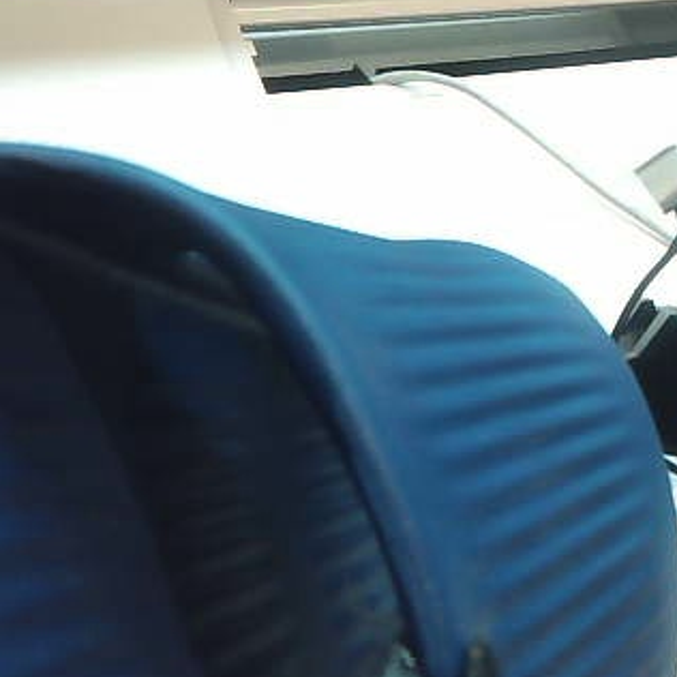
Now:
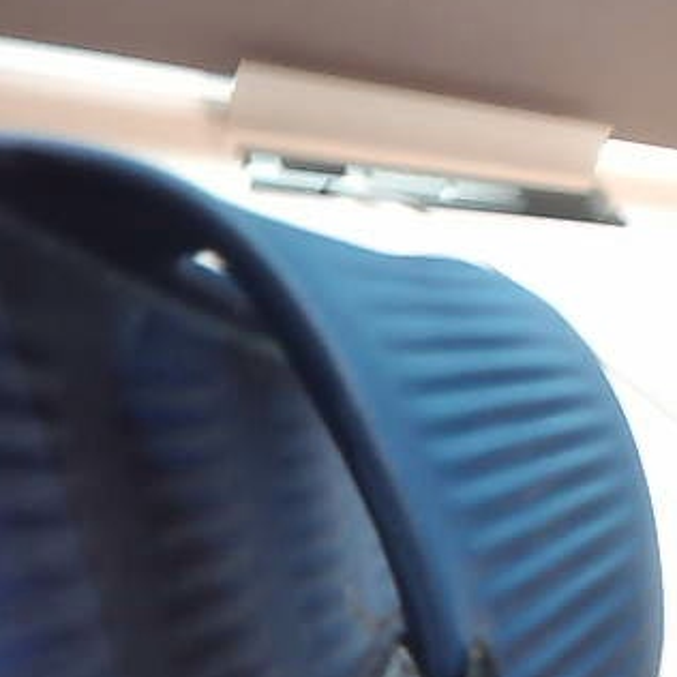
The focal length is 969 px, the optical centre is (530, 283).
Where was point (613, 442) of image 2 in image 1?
moved
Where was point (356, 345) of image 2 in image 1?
moved
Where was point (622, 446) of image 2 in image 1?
moved
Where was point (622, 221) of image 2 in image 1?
out of view
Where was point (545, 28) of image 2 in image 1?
out of view
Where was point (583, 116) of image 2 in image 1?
out of view
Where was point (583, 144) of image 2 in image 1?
out of view
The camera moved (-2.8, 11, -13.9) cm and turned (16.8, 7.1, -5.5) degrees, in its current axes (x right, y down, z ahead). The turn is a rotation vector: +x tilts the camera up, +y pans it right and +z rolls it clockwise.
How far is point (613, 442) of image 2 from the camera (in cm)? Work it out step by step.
Match in image 1: it moved, so can't triangulate
Estimated depth: about 12.7 cm
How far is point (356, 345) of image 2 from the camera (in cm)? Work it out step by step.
Match in image 1: it moved, so can't triangulate
Estimated depth: about 9.9 cm
